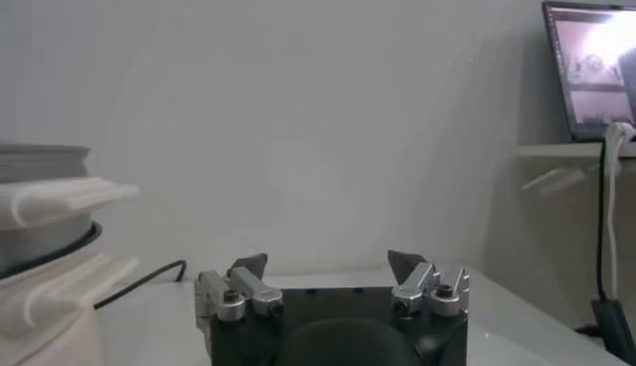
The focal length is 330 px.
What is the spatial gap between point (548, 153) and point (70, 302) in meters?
0.64

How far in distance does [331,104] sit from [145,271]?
424 millimetres

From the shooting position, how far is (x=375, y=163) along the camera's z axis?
1.960ft

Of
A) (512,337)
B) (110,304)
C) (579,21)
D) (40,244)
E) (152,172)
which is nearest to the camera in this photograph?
(40,244)

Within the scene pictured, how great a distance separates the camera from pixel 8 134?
0.49m

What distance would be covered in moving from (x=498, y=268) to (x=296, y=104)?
1.701 ft

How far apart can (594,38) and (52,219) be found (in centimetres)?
83.3

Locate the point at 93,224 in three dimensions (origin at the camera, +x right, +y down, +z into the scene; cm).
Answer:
(-20.9, 3.2, 30.0)

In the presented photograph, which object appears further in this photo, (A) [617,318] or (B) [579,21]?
(B) [579,21]

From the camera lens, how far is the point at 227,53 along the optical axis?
52.7 cm

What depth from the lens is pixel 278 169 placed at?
0.57m

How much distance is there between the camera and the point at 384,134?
1.948 feet

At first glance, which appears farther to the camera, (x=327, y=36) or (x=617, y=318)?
(x=327, y=36)

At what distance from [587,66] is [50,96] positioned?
897 mm

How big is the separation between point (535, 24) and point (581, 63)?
114 mm

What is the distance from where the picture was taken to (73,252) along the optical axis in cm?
24.3

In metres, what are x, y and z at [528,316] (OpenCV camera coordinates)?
(0.282, 0.173, 0.440)

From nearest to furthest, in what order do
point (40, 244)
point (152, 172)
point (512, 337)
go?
point (40, 244) → point (512, 337) → point (152, 172)

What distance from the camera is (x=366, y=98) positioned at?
579 mm

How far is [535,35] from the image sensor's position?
0.62 metres

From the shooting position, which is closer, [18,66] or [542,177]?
[18,66]

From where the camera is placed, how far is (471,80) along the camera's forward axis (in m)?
0.61

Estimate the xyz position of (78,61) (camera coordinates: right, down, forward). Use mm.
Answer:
(-366, -193, 488)
